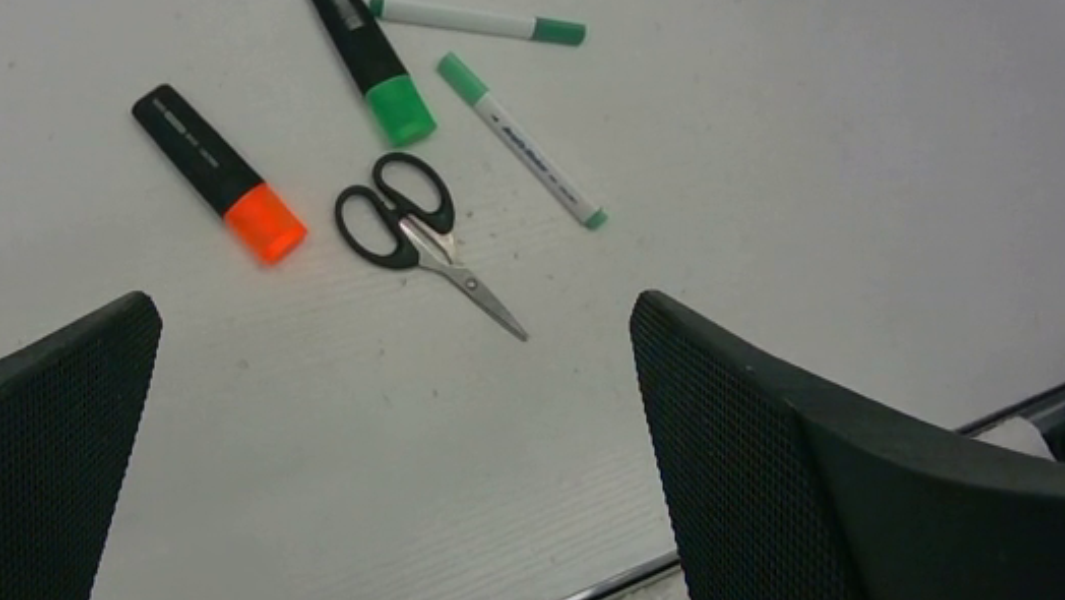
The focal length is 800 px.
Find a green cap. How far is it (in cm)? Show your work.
Position in the image: (401, 110)
Edges: (385, 83), (416, 140)
Size in pixels = √((416 − 385)² + (140 − 83)²) = 65 px
Real size ≈ 3.4 cm
Depth = focal length × real size / size in pixels = 800 × 3.4 / 65 = 41.8 cm
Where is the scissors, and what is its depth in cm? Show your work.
Position in the image: (423, 232)
Edges: (370, 187), (523, 341)
Size in pixels = √((523 − 370)² + (341 − 187)²) = 217 px
Real size ≈ 10.9 cm
Depth = focal length × real size / size in pixels = 800 × 10.9 / 217 = 40.2 cm
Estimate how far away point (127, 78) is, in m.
0.398
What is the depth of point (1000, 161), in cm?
48.4
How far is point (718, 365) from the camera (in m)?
0.108
